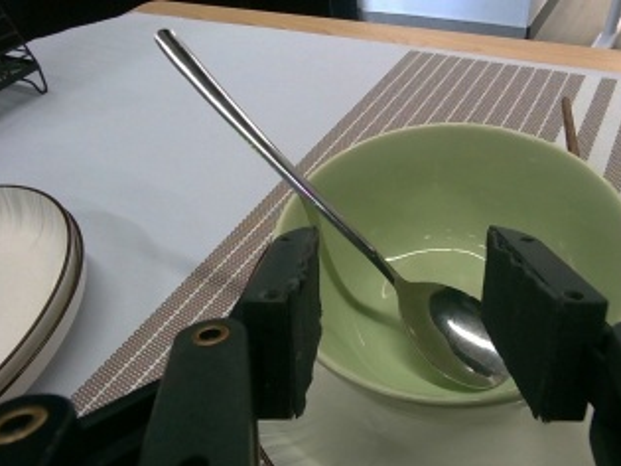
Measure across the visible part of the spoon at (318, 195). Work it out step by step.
Physical size ≈ 17.5 cm
Edge pixels: (157, 34), (502, 380)
Apparent size = √((502 − 157)² + (380 − 34)²) = 489 px
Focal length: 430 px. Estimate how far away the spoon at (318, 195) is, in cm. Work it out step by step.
Distance from the camera = focal length × physical size / apparent size = 430 × 17.5 / 489 = 15.4 cm
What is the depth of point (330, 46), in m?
0.419
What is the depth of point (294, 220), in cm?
16.3
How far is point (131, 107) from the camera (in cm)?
38.7
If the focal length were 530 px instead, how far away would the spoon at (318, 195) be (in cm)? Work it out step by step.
Distance from the camera = focal length × physical size / apparent size = 530 × 17.5 / 489 = 19.0 cm
